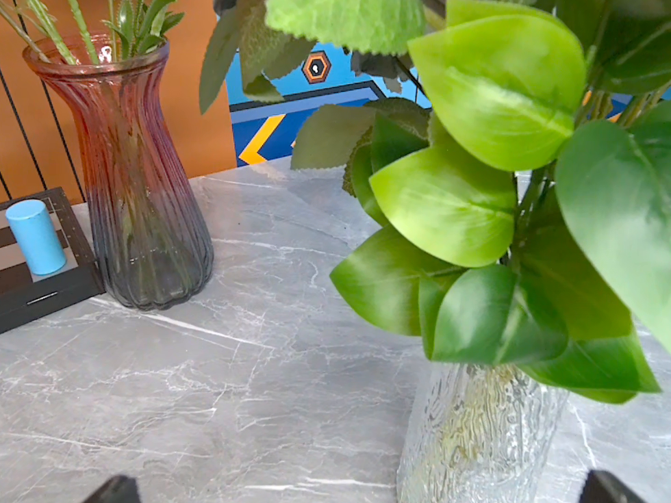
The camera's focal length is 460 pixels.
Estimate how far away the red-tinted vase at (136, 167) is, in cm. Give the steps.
Real size ~ 20.5 cm
Edge pixels: (100, 64), (184, 300)
Size in the image = sqrt((184 - 100)**2 + (300 - 64)**2) = 251 px
Depth = focal length * real size / size in the image = 460 * 20.5 / 251 = 37.6 cm
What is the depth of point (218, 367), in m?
0.386
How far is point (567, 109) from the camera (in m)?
0.113
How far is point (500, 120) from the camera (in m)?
0.109
